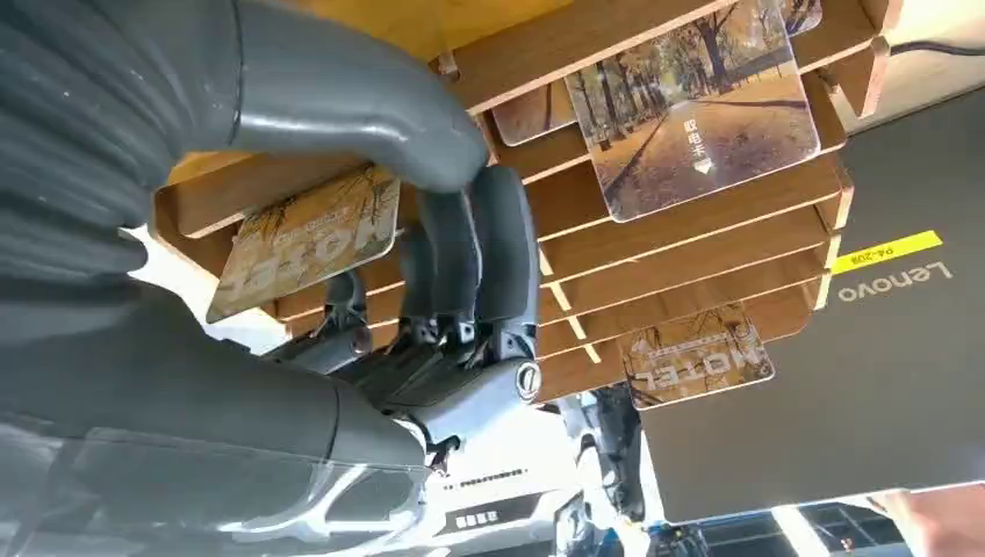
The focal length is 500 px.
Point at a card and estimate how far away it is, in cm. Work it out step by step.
Position in the image: (696, 356)
Opposite edges: (626, 377), (759, 339)
Apparent size = √((759 - 626)² + (377 - 339)²) = 138 px
True size ≈ 5.5 cm
Depth = focal length · true size / apparent size = 500 · 5.5 / 138 = 19.9 cm
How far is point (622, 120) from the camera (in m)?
0.139
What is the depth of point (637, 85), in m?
0.137
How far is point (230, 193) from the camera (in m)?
0.151
